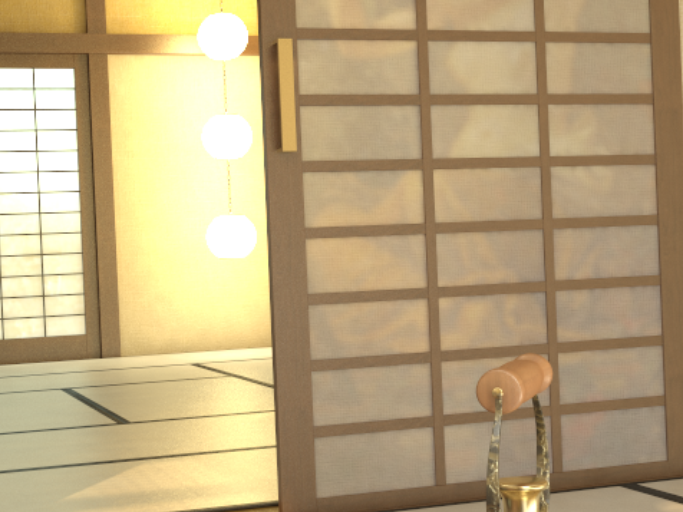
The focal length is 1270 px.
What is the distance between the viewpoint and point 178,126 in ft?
31.1

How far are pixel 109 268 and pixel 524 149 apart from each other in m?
5.97

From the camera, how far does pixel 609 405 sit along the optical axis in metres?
3.78

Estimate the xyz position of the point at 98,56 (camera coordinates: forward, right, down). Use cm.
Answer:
(921, -177, -145)

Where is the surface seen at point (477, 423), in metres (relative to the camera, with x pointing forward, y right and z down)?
(3.63, 0.38, 0.48)

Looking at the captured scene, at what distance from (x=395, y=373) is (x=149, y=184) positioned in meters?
6.12

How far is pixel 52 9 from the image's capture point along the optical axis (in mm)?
9149

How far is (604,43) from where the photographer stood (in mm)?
3796

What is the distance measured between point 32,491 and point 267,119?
1456 millimetres

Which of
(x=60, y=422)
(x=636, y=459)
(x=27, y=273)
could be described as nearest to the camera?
(x=636, y=459)

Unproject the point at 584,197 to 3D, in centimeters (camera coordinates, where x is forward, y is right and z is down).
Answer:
(377, 71, -17)

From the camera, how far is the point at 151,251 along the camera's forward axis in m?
9.39

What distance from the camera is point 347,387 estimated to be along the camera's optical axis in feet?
11.5

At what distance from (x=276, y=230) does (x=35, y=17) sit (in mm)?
6265

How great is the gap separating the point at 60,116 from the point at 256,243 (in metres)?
1.74

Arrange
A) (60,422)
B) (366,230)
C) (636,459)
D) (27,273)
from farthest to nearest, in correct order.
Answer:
(27,273) > (60,422) > (636,459) > (366,230)

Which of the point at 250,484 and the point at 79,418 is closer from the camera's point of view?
the point at 250,484

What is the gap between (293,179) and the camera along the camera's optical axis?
11.3ft

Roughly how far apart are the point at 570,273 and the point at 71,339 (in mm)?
6048

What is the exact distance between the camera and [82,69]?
9210 mm

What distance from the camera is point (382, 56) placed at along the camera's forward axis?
3.54m

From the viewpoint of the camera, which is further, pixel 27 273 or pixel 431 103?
pixel 27 273

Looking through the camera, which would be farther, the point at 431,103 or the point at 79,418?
the point at 79,418
